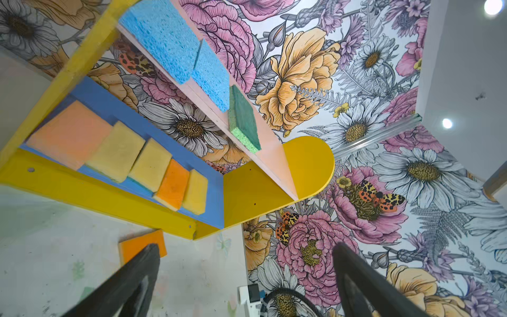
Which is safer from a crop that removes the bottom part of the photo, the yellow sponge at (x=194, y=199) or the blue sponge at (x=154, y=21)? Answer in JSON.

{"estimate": "the blue sponge"}

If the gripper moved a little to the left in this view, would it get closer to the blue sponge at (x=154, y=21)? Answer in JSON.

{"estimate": "yes"}

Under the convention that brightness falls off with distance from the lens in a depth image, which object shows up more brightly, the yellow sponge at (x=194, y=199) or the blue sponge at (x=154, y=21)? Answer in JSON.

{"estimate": "the blue sponge"}

